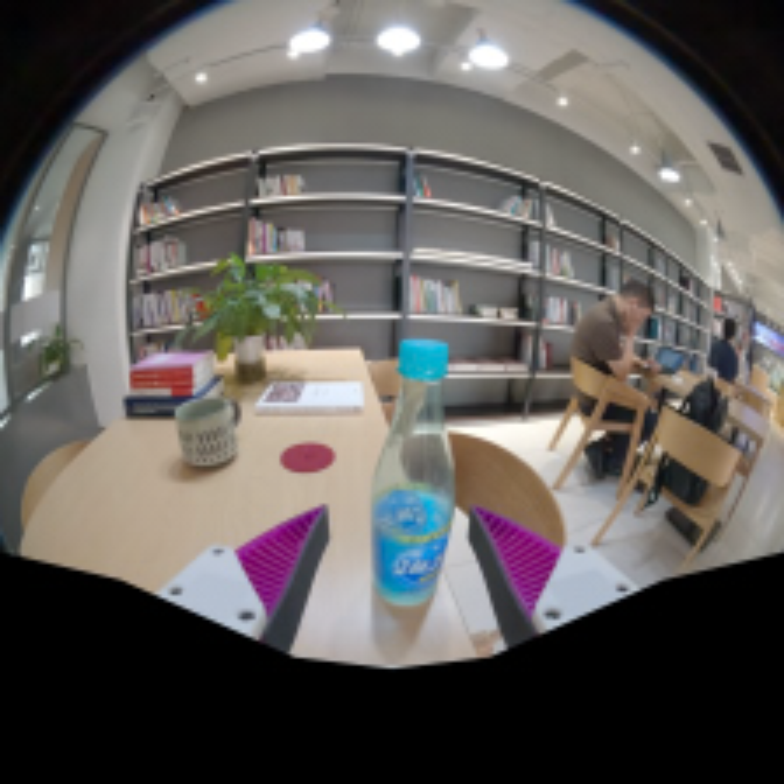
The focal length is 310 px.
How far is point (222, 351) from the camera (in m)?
0.915
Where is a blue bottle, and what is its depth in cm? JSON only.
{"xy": [414, 470], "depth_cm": 18.8}
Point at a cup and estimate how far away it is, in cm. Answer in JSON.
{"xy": [204, 428], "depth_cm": 38.2}
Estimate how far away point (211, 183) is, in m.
1.654
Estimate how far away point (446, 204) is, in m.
1.786
